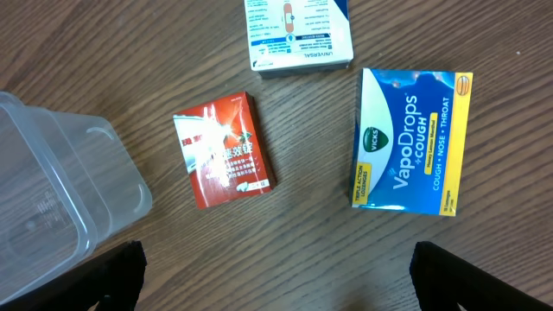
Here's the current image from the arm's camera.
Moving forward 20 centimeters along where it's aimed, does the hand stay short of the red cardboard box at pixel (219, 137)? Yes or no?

no

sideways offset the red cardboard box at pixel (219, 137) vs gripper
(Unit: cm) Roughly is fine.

5 centimeters left

